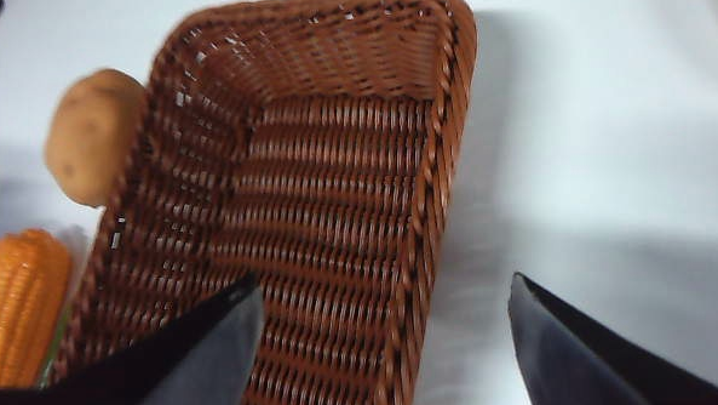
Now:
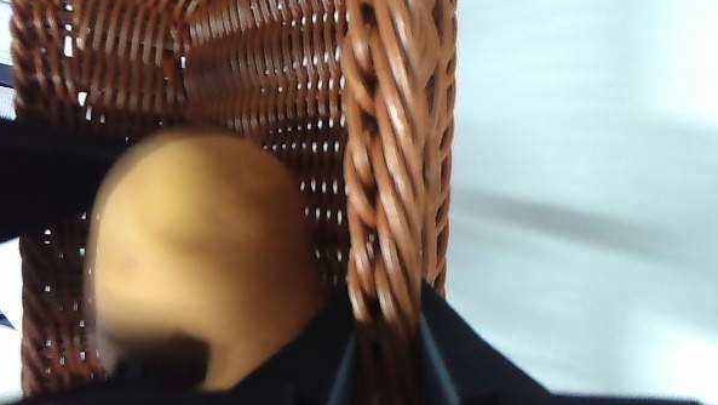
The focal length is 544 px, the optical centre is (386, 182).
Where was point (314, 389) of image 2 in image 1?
on the gripper
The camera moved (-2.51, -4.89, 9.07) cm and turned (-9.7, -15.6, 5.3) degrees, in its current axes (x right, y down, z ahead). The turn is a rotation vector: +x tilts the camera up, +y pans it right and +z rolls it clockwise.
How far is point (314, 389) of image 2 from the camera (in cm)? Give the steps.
In image 1: it moves with the camera, so can't triangulate
Depth: about 8.0 cm
